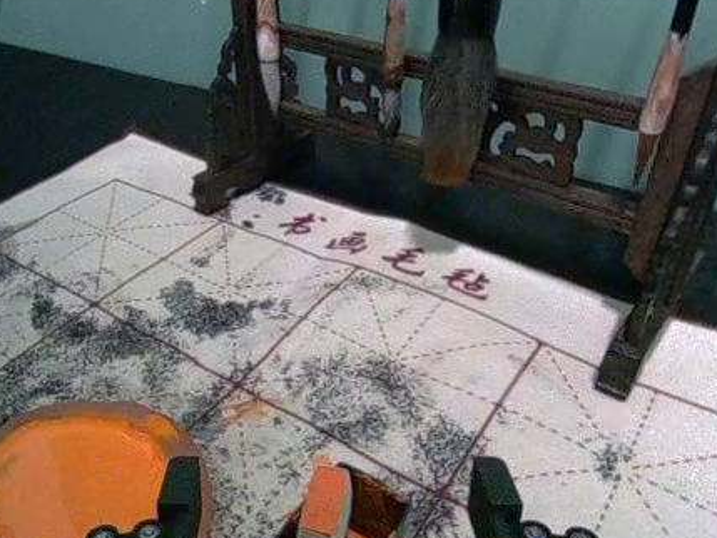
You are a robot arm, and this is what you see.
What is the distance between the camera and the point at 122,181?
437 mm.
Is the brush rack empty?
No, brushes hang from it.
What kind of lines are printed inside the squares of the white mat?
Dashed lines that cross
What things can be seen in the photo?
There are brushes hanging on a dark carved rack, a marked white mat, a round orange object, a small orange piece in a dark opening, and the gripper's dark fingers.
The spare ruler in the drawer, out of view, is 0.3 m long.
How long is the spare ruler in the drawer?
0.3 m
